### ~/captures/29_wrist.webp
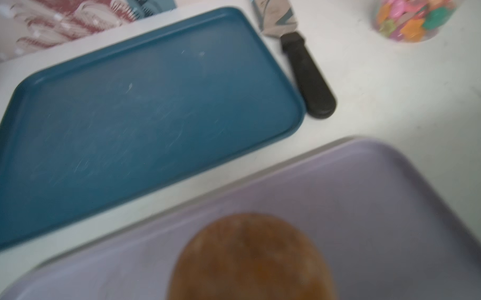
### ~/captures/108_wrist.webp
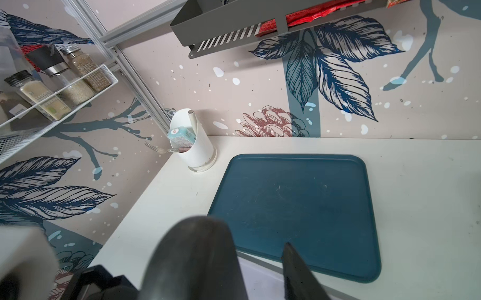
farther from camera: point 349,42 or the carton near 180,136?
the carton near 180,136
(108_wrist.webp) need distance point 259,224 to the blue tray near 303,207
11 cm
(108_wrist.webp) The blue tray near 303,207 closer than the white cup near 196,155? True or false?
true
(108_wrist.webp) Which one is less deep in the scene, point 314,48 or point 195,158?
point 314,48
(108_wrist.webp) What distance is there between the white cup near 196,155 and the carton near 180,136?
8 cm
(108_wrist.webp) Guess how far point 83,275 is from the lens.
11 cm
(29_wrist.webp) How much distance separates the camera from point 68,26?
34 cm
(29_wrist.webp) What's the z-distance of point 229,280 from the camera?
7 cm
